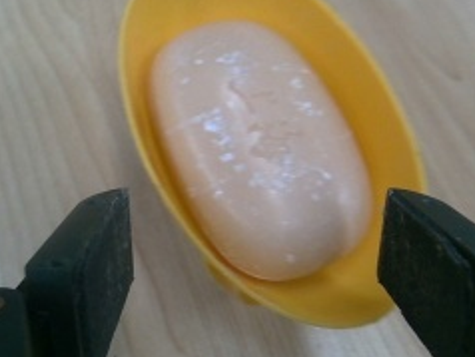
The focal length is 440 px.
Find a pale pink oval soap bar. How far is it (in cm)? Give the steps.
Pixel: (250, 124)
Edge pixels: (194, 30), (322, 265)
Size in the image = sqrt((322 - 194)^2 + (265 - 30)^2) = 268 px
Physical size: about 8.4 cm
Depth = focal length * physical size / size in the image = 440 * 8.4 / 268 = 13.8 cm
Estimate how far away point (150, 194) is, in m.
0.174
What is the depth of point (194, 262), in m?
0.165
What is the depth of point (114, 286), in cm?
8.2
